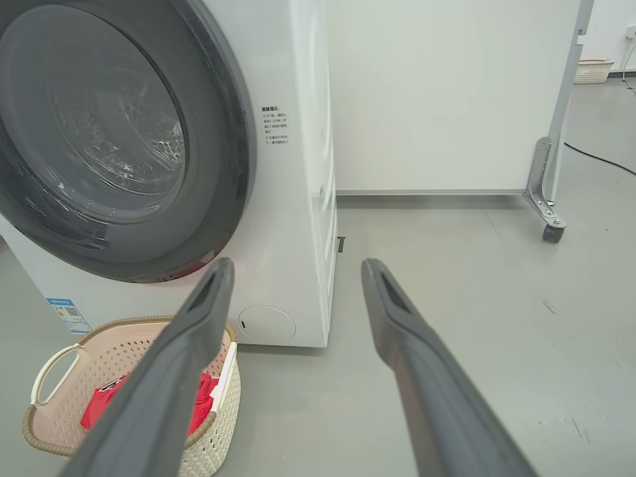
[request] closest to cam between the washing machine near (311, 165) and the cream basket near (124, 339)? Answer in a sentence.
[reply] Between the cream basket near (124, 339) and the washing machine near (311, 165), the nearer to the camera turns out to be the washing machine.
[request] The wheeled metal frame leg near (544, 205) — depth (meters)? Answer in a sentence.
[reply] The wheeled metal frame leg near (544, 205) appears at a camera distance of 0.948 m.
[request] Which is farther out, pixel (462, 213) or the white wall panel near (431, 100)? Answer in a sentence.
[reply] When pixel (462, 213) and the white wall panel near (431, 100) are compared by camera distance, the farther is pixel (462, 213).
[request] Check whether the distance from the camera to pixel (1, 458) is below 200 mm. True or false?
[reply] false
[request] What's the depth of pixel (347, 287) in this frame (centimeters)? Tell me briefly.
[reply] The depth of pixel (347, 287) is 79.0 cm.
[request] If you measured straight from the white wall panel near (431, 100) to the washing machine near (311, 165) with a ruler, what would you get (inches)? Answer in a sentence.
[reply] As the crow flies, the white wall panel near (431, 100) to the washing machine near (311, 165) is 24.3 in.
